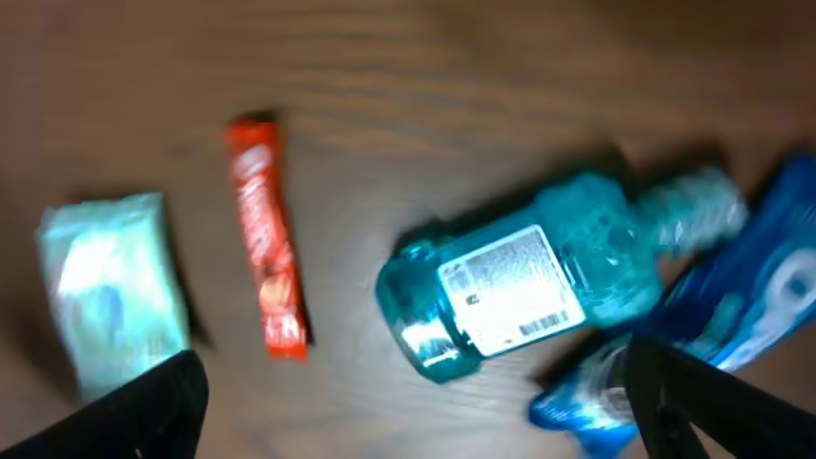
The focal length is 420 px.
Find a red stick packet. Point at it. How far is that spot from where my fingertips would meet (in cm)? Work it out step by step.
Where the fingertips would meet: at (403, 379), depth: about 9.5 cm
Red stick packet: at (268, 236), depth: about 24.7 cm
Forward = object depth - fingertip depth = 24.7 - 9.5 = 15.2 cm
Right of the fingertips: about -8.1 cm
Down from the fingertips: about -2.9 cm
Distance = sqrt(forward^2 + right^2 + down^2) = sqrt(15.2^2 + (-8.1)^2 + (-2.9)^2) = 17.5 cm
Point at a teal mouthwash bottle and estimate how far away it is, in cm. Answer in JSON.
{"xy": [523, 287], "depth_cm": 19.9}
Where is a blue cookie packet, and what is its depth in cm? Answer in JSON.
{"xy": [752, 287], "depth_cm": 18.8}
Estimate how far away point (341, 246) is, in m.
0.255
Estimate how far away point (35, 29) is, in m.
0.254
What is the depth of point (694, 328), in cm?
20.0
